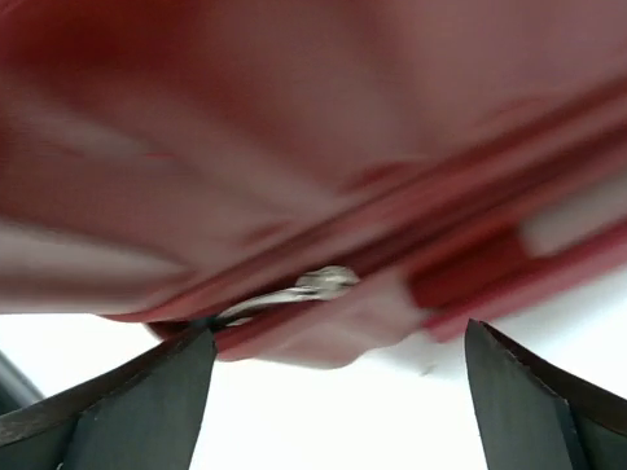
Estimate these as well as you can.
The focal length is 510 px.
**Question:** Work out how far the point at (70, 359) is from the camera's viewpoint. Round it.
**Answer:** About 40 centimetres from the camera.

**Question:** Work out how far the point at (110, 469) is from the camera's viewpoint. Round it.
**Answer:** About 9 centimetres from the camera.

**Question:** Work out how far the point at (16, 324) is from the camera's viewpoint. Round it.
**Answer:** About 45 centimetres from the camera.

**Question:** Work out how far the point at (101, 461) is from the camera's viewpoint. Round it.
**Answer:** About 9 centimetres from the camera.

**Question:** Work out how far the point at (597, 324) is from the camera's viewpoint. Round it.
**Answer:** About 22 centimetres from the camera.

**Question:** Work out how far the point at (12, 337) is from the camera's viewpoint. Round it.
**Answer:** About 44 centimetres from the camera.

